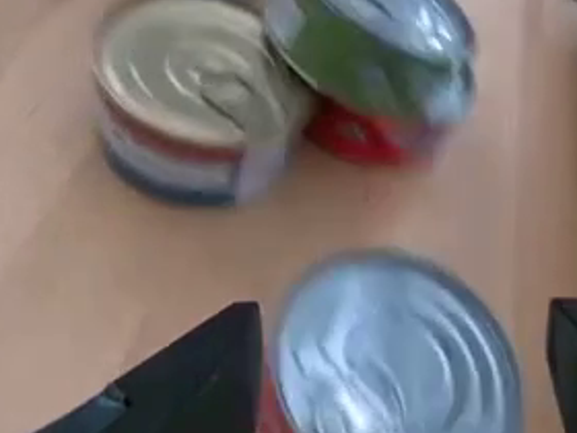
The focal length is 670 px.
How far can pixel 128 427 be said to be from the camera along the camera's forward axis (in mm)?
68

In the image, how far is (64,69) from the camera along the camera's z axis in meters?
0.303

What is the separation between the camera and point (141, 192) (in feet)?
0.888

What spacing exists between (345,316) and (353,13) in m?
0.111

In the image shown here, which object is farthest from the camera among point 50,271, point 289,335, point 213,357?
point 50,271

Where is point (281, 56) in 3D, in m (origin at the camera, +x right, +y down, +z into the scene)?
(-0.002, -0.064, 0.273)

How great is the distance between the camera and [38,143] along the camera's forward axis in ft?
0.898

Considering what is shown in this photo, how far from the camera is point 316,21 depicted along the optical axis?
0.821 ft

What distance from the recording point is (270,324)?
0.814 feet

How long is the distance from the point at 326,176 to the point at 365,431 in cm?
13.1

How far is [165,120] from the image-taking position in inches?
9.53

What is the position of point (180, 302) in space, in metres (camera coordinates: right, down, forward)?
(-0.039, 0.031, 0.245)

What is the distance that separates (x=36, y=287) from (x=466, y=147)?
21.5 cm

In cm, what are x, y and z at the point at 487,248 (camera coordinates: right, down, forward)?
(9.0, 1.4, 29.9)

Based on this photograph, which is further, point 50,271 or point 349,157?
point 349,157

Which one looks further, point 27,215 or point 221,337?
point 27,215

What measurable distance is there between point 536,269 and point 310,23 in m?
0.149

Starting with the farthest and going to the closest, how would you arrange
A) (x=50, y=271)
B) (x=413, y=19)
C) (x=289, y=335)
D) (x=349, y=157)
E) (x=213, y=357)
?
(x=349, y=157) > (x=413, y=19) > (x=50, y=271) > (x=289, y=335) > (x=213, y=357)

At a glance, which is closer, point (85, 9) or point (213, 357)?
point (213, 357)

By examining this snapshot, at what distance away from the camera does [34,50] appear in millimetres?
305

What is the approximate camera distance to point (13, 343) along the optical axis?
0.222 meters

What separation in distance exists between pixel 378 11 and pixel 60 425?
0.729 feet

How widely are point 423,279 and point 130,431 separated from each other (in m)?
0.183
